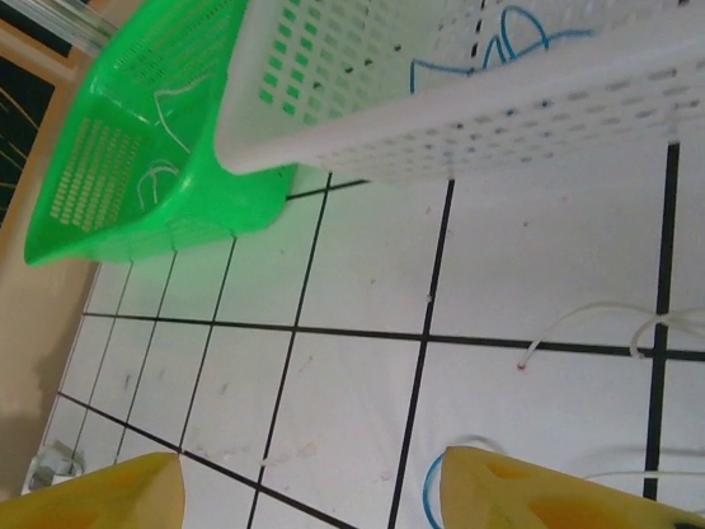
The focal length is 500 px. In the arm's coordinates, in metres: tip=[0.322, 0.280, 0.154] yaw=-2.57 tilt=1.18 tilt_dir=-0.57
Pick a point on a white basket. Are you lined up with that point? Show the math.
White basket: pixel (319, 96)
Where the gripper would land, going straight down: (590, 524)
Error right in the image ≈ -0.055 m
Error up in the image ≈ 0.217 m
Image right, in the arm's axes = (cos(yaw), sin(yaw)) = (cos(-2.57), sin(-2.57)) = (-0.841, -0.541)
Image up, in the arm's axes = (-sin(yaw), cos(yaw)) = (0.541, -0.841)
Move = error right × image right + error up × image up = -0.055 × (-0.841, -0.541) + 0.217 × (0.541, -0.841) = (0.164, -0.153) m
New position = tip + move = (0.322, 0.280) + (0.164, -0.153) = (0.486, 0.127) m
Distance to move = √(0.164² + (-0.153)²) = 0.224 m
Lined up (within 0.02 m)? 0.224 ≥ 0.02, so no
